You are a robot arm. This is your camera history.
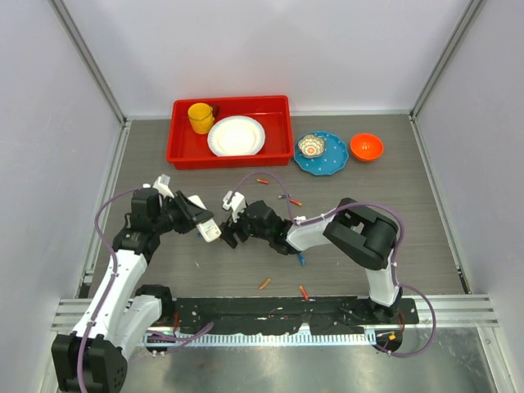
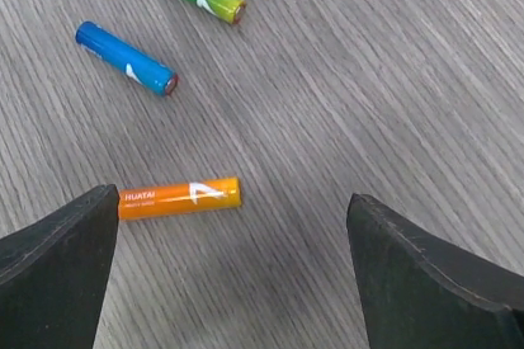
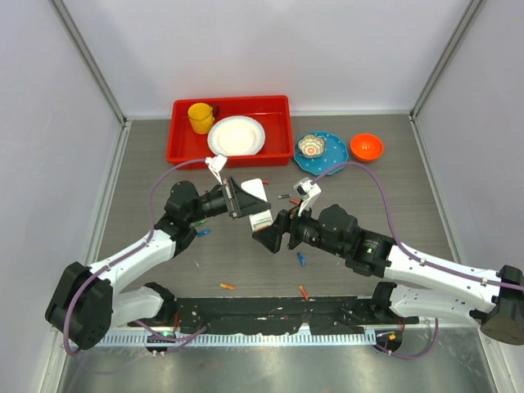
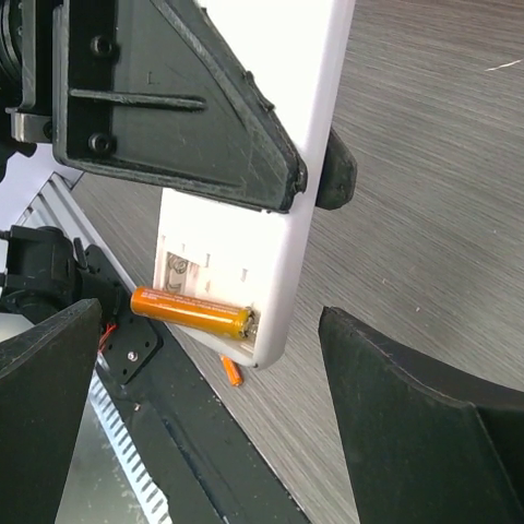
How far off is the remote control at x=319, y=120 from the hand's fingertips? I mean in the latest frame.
0.074m
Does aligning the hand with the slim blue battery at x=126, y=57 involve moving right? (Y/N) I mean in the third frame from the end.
N
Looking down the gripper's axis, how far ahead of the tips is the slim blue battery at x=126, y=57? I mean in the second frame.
0.059m
